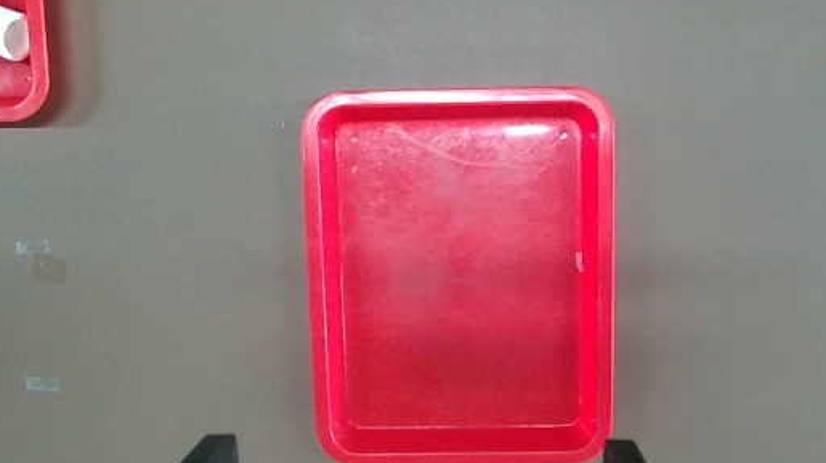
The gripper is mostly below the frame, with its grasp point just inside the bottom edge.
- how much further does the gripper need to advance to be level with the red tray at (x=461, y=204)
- It's 402 millimeters.
